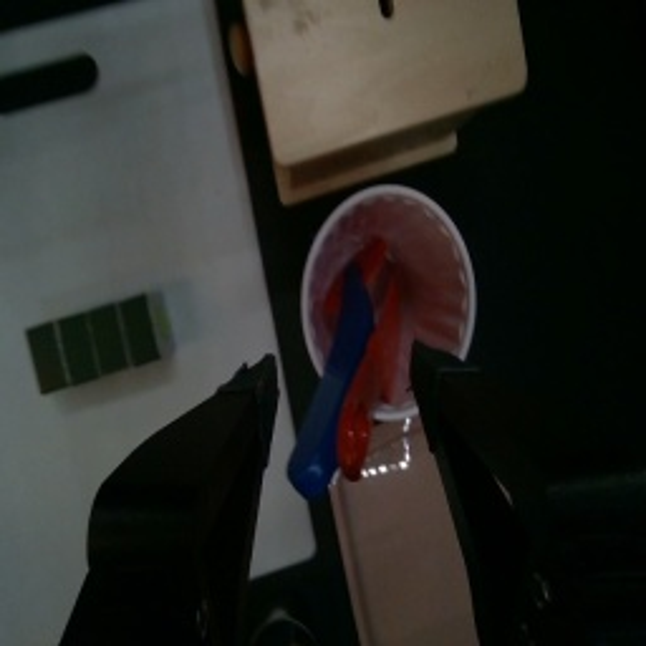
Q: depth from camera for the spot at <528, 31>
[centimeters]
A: Approximately 31 cm
